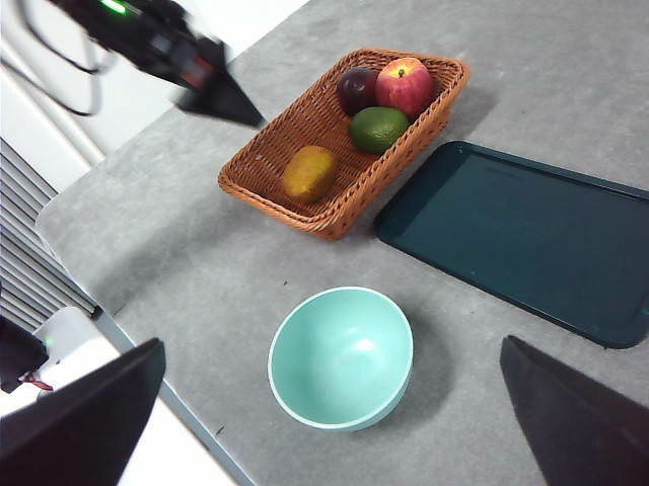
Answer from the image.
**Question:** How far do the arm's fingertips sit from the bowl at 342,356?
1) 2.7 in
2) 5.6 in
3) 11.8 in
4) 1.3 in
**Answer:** 3

